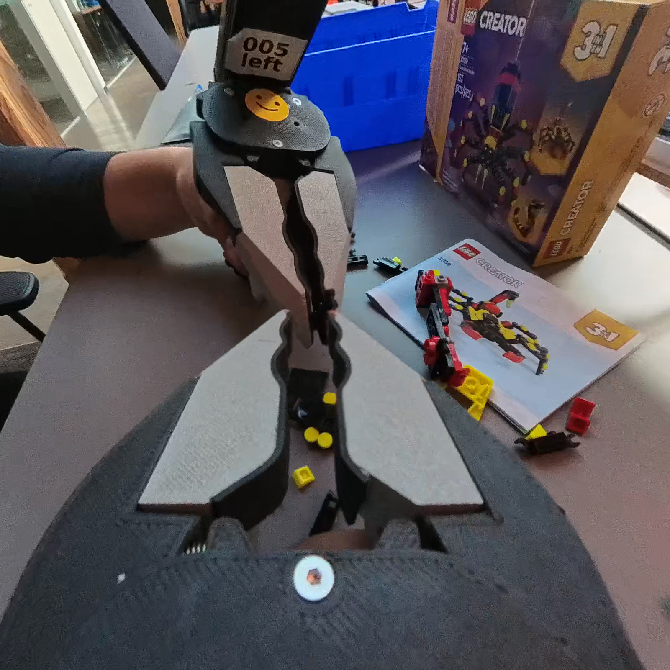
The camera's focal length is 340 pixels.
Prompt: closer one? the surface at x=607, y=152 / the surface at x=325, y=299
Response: surface at x=325, y=299

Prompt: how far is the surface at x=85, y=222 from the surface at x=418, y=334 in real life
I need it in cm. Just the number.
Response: 31.1

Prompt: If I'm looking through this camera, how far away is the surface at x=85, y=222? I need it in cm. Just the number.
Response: 29.8

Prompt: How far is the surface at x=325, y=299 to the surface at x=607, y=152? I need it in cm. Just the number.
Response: 18.6

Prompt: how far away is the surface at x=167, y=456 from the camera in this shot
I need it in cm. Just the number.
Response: 6.9

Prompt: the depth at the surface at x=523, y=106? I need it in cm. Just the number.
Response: 23.3

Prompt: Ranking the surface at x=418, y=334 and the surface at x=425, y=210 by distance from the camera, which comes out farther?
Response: surface at x=425, y=210

